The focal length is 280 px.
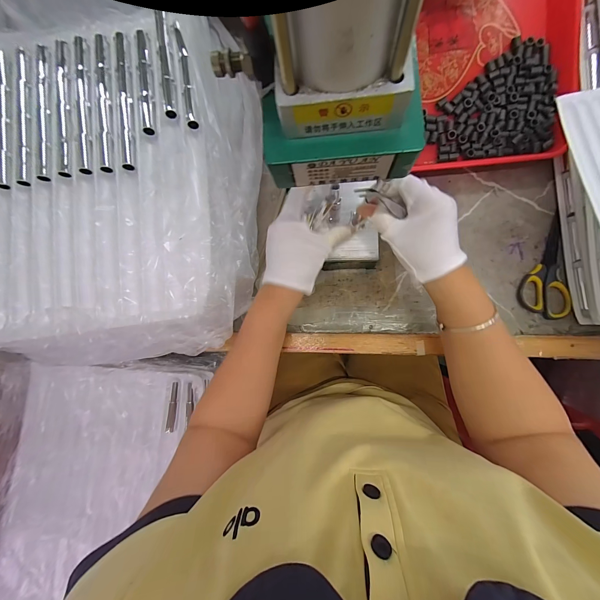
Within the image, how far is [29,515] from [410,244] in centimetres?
69.7

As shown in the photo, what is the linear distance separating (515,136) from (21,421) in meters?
0.898

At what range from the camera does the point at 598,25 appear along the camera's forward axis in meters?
0.356

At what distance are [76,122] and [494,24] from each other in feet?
1.963

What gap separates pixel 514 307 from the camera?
394mm

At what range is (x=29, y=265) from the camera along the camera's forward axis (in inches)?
14.15

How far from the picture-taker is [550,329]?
0.386m

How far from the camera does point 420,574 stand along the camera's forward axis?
157 mm

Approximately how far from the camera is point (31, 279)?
35.6 cm

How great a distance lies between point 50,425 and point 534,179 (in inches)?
33.96

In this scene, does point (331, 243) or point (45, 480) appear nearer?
point (331, 243)

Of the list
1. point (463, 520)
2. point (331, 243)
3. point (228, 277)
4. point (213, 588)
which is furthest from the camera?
point (331, 243)

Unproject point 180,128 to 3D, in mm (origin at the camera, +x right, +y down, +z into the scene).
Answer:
(-158, -226, 367)

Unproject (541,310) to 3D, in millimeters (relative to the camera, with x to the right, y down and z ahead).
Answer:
(333, 14, 382)

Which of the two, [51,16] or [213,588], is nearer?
[213,588]

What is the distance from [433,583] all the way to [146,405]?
1.475 feet

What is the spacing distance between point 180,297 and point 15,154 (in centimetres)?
31.1

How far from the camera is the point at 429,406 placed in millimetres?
427

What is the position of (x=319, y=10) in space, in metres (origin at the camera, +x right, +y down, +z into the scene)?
(0.008, -0.122, 0.117)

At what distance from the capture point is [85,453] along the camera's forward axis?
0.462m

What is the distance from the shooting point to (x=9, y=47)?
38.8 cm

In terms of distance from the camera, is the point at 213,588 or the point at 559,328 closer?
the point at 213,588

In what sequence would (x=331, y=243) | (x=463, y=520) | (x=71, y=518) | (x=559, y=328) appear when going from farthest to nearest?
(x=71, y=518)
(x=559, y=328)
(x=331, y=243)
(x=463, y=520)
